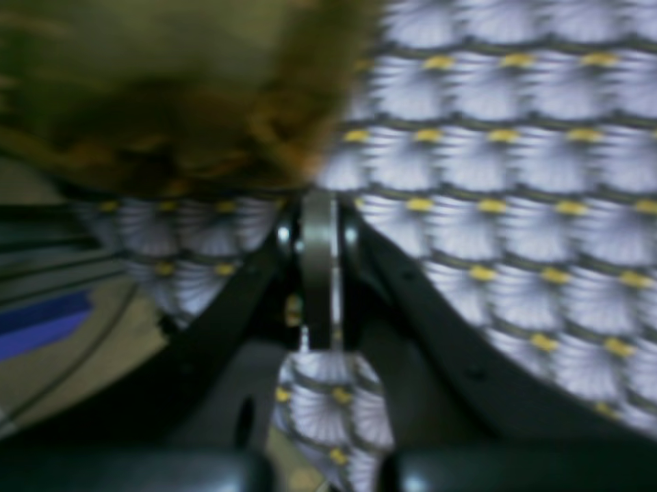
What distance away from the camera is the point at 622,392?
149 millimetres

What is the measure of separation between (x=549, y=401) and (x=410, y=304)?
0.03 metres

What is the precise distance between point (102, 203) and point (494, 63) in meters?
0.17

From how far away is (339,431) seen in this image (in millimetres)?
165

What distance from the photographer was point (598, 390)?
150 millimetres

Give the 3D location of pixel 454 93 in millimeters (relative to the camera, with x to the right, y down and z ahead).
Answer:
(49, -59, 144)

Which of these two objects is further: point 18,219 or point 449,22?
point 18,219

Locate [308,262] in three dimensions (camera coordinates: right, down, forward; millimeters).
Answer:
(-5, 4, 92)

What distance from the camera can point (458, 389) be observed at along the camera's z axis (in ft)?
0.18

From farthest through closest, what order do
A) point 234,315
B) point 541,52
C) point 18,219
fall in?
point 18,219, point 541,52, point 234,315

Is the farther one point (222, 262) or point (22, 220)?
point (22, 220)

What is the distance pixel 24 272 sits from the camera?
26.5 cm

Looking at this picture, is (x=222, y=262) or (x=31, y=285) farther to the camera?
(x=31, y=285)

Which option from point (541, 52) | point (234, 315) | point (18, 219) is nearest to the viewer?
point (234, 315)

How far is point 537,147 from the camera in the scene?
14.2cm

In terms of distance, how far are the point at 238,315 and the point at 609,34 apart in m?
0.16

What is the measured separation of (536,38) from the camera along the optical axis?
13.7 cm

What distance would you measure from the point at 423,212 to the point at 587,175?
62 mm

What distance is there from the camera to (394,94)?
0.15m

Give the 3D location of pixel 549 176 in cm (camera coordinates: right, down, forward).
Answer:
(8.5, -2.6, 14.2)

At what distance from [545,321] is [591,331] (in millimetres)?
18

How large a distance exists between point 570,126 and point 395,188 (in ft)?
0.22

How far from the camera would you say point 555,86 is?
13.8 cm
